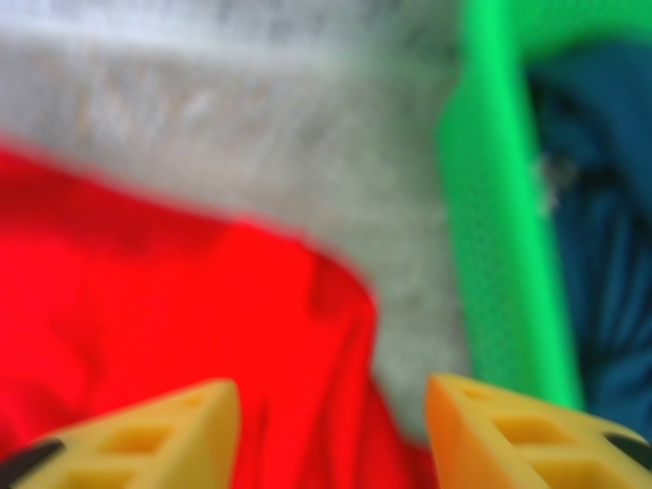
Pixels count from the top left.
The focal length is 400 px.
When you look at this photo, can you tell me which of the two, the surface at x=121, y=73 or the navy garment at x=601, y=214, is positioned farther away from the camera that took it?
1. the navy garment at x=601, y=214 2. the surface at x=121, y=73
2. the surface at x=121, y=73

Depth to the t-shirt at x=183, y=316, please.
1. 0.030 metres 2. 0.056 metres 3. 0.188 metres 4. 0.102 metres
3. 0.188 metres

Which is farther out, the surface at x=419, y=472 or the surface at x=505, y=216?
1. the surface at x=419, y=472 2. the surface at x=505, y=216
1. the surface at x=419, y=472

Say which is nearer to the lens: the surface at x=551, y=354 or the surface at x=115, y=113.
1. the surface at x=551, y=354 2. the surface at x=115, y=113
1. the surface at x=551, y=354

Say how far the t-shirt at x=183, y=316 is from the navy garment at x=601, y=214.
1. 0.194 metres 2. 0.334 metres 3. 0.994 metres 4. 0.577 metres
1. 0.194 metres

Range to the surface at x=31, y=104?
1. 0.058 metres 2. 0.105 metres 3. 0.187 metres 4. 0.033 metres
3. 0.187 metres

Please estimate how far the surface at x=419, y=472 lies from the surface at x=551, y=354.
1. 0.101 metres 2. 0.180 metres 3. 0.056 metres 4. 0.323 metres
1. 0.101 metres

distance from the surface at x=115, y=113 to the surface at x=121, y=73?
0.022 metres

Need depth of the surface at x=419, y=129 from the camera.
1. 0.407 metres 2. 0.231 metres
2. 0.231 metres

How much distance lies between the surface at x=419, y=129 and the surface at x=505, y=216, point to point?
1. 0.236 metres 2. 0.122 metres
2. 0.122 metres

